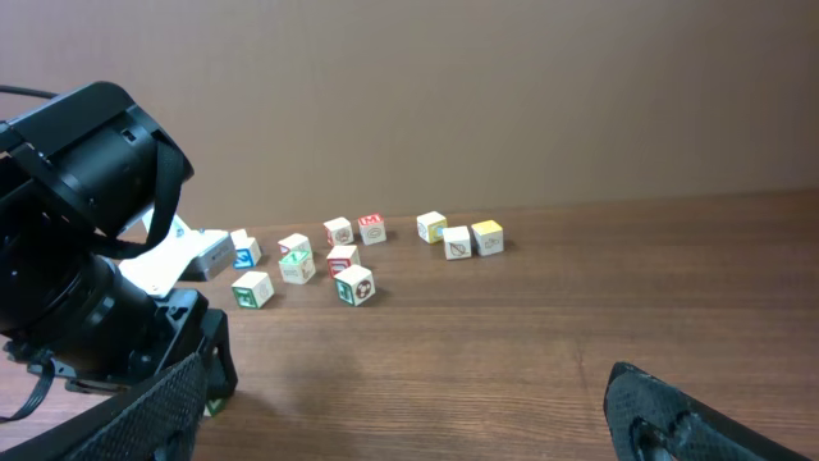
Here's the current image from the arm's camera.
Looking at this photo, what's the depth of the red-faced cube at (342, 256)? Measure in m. 0.490 m.
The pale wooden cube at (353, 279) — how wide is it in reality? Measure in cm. 4.2 cm.
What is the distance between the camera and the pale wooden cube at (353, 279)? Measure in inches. 17.4 in.
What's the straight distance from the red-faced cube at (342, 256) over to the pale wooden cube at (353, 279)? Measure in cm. 5.5 cm.
